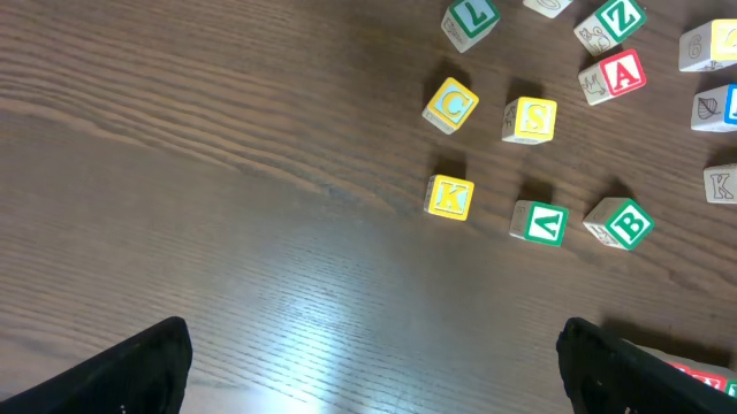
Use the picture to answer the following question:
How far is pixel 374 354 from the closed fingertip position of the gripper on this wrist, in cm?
24.6

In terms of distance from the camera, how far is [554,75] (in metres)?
0.311

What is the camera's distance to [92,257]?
1.046 ft

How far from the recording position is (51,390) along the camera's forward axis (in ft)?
0.208

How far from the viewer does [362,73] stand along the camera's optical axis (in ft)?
1.022

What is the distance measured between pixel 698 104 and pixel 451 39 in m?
0.212

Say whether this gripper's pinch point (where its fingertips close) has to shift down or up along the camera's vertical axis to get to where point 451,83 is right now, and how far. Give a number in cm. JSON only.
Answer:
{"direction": "up", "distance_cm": 12.7}

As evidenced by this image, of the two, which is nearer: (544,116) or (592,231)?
(544,116)

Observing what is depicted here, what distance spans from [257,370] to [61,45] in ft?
1.055

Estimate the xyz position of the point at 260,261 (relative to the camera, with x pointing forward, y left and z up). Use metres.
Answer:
(0.319, 0.094, -0.046)

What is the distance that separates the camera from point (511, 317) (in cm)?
32.1

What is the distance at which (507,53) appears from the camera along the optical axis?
310 millimetres

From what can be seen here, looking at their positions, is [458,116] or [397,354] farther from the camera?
[397,354]

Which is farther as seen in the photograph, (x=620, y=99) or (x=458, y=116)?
(x=620, y=99)

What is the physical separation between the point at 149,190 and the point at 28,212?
0.107m

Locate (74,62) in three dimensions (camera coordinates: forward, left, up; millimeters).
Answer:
(311, 250, 122)

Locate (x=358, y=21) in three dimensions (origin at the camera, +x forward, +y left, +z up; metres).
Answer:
(0.309, 0.011, 0.155)

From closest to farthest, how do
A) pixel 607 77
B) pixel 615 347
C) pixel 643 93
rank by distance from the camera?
pixel 615 347 < pixel 607 77 < pixel 643 93

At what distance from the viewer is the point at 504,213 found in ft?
1.039

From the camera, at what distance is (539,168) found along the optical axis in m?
0.315

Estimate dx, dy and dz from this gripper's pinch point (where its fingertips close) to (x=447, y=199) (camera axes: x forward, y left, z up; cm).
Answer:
(19.0, -5.9, 4.0)

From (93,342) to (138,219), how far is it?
4.57 inches

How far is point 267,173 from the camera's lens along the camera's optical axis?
31.5 cm

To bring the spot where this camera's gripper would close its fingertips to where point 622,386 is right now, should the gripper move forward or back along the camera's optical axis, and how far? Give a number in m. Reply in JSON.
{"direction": "back", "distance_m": 0.027}

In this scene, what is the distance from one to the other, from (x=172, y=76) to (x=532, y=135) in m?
0.296

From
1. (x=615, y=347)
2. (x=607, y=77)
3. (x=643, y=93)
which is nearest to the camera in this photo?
(x=615, y=347)

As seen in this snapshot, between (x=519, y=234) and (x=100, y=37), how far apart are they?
38.2 centimetres
